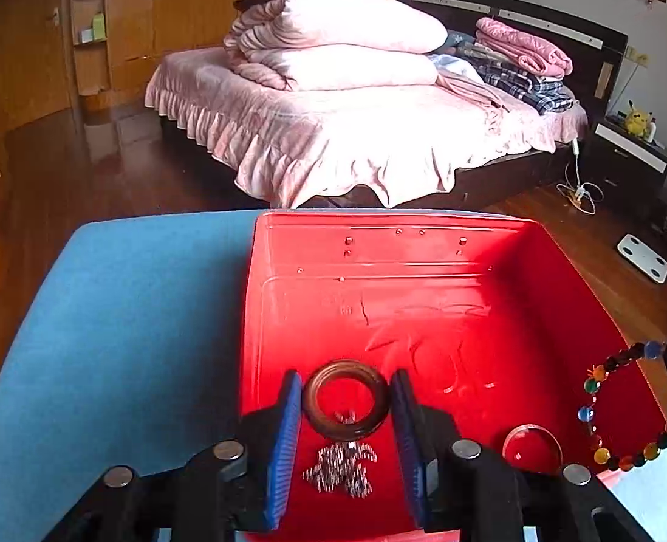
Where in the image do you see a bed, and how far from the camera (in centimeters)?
(345, 130), 86.0 centimeters

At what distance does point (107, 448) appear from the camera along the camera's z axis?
190mm

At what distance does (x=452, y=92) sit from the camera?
122.1 centimetres

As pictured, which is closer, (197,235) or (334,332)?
(334,332)

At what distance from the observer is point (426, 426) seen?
0.087 m

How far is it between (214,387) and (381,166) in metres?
0.829

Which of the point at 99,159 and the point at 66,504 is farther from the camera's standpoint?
the point at 99,159

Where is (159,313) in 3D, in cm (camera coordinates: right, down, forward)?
(-14.3, 3.4, 28.2)

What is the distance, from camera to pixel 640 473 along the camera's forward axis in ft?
0.597

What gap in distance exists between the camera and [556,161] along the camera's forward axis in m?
1.656

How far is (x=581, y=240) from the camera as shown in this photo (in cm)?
140.3

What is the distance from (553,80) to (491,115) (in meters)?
0.576

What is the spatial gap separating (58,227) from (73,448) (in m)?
1.498

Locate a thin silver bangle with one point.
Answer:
[531, 446]

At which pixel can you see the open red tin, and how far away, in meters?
(467,258), 0.327 meters

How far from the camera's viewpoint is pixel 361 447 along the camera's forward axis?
0.208m

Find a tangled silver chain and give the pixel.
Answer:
[340,470]

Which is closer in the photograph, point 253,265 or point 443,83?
point 253,265

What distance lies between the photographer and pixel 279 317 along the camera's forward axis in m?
0.289

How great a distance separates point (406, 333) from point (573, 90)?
2.408 meters

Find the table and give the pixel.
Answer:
(121, 355)

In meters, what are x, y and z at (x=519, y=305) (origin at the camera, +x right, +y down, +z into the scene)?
(0.173, 0.031, 0.316)
